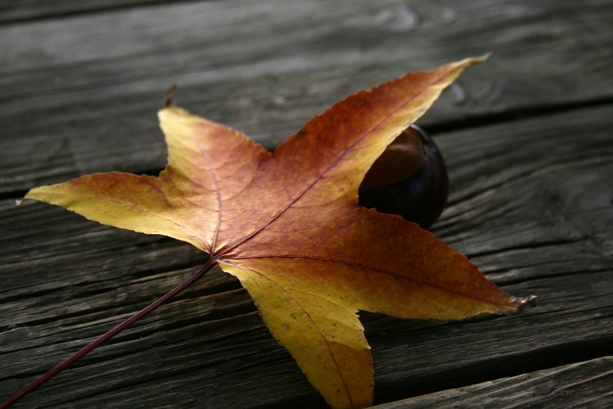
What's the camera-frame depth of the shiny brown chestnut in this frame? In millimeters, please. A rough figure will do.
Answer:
171
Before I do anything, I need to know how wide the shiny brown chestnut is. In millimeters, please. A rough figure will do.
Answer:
24
